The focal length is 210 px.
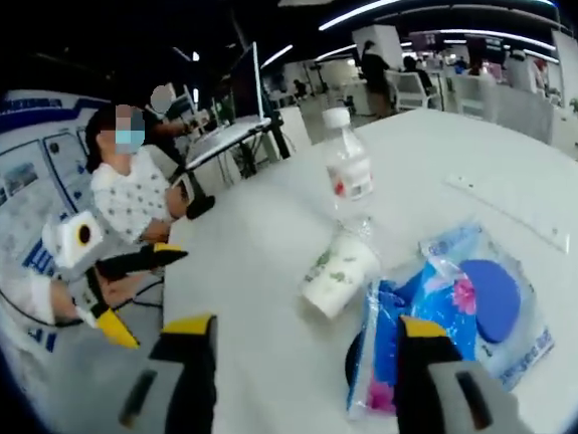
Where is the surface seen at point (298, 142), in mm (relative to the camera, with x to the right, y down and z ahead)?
(86, -773, 2082)

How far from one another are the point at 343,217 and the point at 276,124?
53.2 centimetres

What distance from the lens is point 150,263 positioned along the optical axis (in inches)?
8.87

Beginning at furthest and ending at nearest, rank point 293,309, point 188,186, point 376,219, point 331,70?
point 331,70, point 188,186, point 376,219, point 293,309

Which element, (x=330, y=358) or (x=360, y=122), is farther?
(x=360, y=122)

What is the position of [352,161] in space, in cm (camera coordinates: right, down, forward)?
(7.5, -6.8, 23.9)

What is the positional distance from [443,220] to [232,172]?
6.190 ft

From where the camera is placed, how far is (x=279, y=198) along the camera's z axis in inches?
18.37

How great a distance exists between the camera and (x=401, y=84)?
2.008 meters

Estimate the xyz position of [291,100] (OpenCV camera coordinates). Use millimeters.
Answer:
(10, -3051, 4947)

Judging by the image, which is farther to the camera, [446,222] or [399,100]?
[399,100]

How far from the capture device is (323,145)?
67.2 cm

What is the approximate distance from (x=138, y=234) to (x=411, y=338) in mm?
670

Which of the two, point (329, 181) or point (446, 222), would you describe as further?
point (329, 181)

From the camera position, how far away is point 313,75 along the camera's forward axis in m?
4.555

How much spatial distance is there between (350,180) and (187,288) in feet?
1.050

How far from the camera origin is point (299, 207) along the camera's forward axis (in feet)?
1.353

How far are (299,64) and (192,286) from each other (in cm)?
576.7

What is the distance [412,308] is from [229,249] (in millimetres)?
322

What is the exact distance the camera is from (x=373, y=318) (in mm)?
161

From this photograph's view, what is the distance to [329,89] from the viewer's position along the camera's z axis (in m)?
4.444

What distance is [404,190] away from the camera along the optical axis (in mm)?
344

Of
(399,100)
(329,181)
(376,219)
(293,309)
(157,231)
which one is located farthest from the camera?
(399,100)
